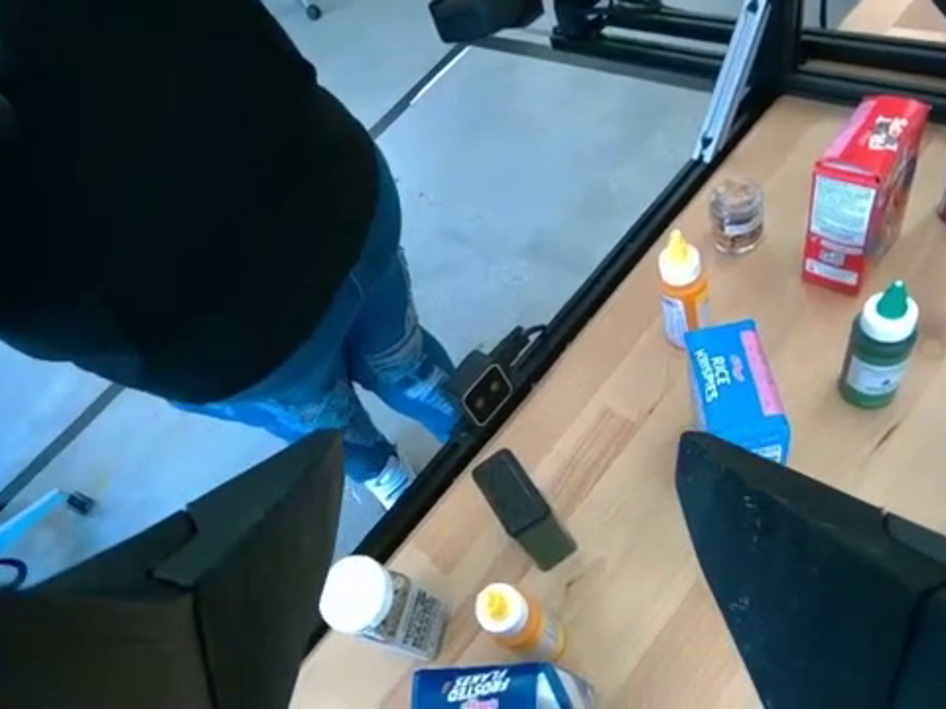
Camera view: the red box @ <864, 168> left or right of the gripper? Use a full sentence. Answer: Aligning the TCP with the red box @ <864, 168> requires a shift to the right.
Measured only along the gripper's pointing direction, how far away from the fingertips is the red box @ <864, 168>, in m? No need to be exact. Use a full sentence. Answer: Projected onto the approach axis, the distance from the fingertips to the red box @ <864, 168> comes to 0.32 meters.
